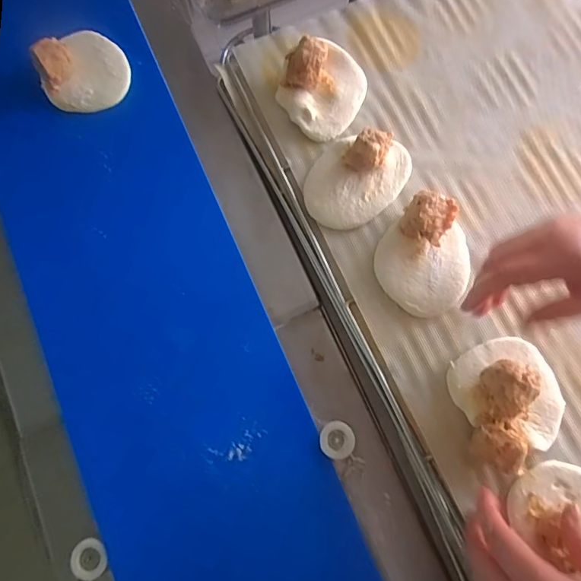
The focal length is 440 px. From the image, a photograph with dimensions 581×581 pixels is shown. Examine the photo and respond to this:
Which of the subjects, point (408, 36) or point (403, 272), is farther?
point (408, 36)

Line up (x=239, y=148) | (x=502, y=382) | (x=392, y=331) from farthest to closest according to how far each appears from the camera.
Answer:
(x=239, y=148) → (x=392, y=331) → (x=502, y=382)

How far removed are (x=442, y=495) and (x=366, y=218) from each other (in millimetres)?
251

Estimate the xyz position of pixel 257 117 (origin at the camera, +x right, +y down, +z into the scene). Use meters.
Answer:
(-0.034, -0.178, 0.444)

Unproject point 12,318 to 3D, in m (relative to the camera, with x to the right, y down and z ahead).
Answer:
(-0.254, 0.025, 0.402)

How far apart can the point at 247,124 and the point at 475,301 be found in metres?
0.283

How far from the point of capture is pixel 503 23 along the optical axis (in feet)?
1.517

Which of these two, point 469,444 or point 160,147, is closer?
point 469,444

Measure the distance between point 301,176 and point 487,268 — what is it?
0.632 feet

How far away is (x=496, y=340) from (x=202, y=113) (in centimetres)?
36.7

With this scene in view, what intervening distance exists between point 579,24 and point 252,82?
36.1cm

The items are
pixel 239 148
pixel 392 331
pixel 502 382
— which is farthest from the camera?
pixel 239 148

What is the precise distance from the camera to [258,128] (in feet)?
1.453

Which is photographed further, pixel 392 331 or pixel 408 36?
pixel 408 36

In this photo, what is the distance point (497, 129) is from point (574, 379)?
0.249 m

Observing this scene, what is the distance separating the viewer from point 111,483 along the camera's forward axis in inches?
15.82

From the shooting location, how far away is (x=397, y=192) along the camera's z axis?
41.7 cm

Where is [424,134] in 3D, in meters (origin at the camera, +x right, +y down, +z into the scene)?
(0.135, -0.157, 0.433)

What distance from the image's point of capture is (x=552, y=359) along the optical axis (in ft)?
1.251

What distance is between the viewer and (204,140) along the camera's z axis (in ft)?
1.479

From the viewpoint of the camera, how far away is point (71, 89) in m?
0.446

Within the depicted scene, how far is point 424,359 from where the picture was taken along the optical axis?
38.5 cm

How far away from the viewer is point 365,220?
16.17 inches
